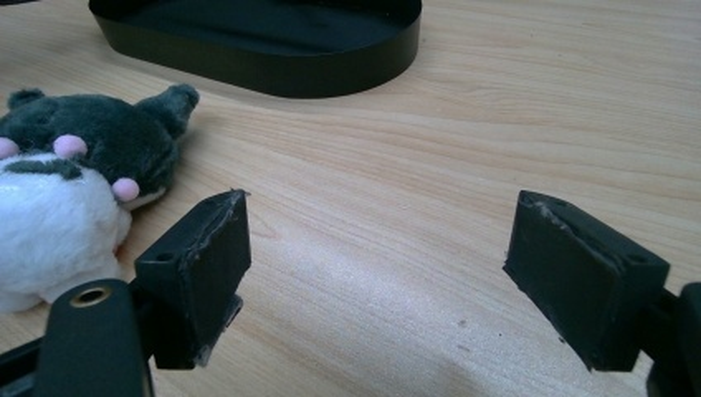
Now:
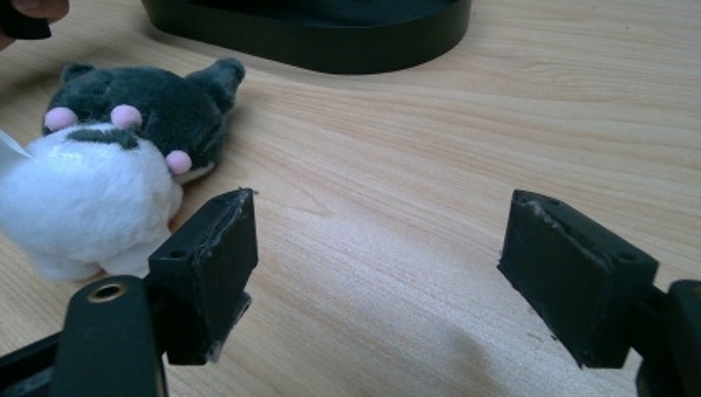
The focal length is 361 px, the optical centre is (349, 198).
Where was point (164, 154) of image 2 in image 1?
[110, 182]
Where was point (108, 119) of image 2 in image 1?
[51, 149]
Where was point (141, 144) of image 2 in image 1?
[85, 174]
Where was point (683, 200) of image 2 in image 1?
[599, 216]
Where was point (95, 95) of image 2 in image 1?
[38, 124]
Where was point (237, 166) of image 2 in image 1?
[189, 190]
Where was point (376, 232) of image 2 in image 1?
[321, 253]
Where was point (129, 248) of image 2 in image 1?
[70, 278]
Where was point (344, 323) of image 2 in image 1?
[287, 343]
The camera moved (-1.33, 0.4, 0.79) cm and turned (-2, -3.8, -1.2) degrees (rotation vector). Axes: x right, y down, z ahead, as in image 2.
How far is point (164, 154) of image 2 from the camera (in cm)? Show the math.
In image 1: (110, 182)
Lens distortion: small
Without the rotation = (110, 182) rotated by (2, 3.8, 1.2) degrees = (143, 166)
Shift in x = 143 − 164 = -21 px
Pixels from centre = 143 − 349 = -206 px
Depth = (focal length × move right − pixels from centre × move ahead) ÷ shift = (361 × (-1.33) − (-206) × 0.79) ÷ (-21) = (-480.13 − (-162.74)) ÷ (-21) = -317.39 ÷ (-21) = 15.1 cm
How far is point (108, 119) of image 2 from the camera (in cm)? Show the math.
In image 1: (51, 149)
Lens distortion: small
Without the rotation = (51, 149) rotated by (2, 3.8, 1.2) degrees = (89, 133)
Shift in x = 89 − 108 = -19 px
Pixels from centre = 89 − 349 = -260 px
Depth = (focal length × move right − pixels from centre × move ahead) ÷ shift = (361 × (-1.33) − (-260) × 0.79) ÷ (-19) = (-480.13 − (-205.4)) ÷ (-19) = -274.73 ÷ (-19) = 14.5 cm
